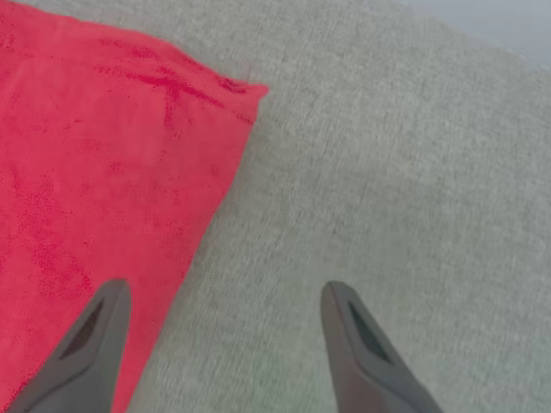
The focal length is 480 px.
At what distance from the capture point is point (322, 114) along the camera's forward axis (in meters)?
0.187

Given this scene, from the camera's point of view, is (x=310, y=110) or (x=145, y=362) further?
(x=310, y=110)

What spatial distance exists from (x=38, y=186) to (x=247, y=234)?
0.076 m

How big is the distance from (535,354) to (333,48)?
136mm

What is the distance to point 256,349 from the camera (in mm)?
160

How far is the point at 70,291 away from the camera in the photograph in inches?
6.07

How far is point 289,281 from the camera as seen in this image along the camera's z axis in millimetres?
167

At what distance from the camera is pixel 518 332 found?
0.586 feet

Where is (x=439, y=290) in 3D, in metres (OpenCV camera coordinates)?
(0.058, 0.030, 0.177)

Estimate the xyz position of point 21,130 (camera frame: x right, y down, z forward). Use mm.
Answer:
(-91, -28, 167)

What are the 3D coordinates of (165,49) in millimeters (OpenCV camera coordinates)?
(-41, -58, 181)

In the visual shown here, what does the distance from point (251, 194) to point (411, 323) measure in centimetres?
7.2

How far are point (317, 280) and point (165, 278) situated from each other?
5.2 cm

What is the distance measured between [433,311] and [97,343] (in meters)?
0.127

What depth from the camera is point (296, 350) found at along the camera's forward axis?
0.532 ft

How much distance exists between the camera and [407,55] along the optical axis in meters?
0.203

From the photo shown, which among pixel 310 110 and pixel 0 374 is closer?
pixel 0 374

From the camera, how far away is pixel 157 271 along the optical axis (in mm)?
161

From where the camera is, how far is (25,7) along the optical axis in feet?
0.590

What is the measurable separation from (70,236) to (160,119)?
0.172 feet

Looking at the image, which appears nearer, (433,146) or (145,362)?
(145,362)
